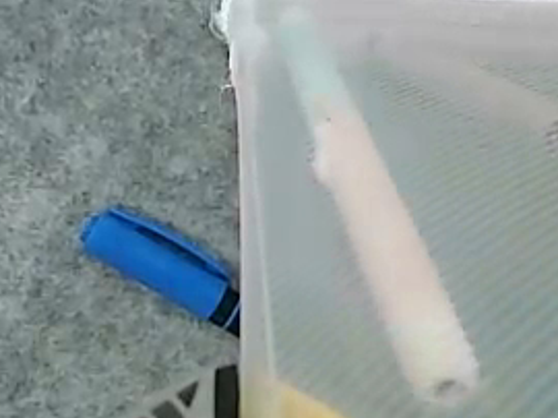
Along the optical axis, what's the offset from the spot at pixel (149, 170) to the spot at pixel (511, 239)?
-51 mm
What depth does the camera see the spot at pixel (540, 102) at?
188 mm
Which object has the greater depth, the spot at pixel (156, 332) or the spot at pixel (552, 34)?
The spot at pixel (156, 332)
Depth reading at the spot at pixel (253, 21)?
236 mm
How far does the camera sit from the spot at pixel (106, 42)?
238 mm
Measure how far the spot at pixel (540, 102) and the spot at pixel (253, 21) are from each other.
79 mm
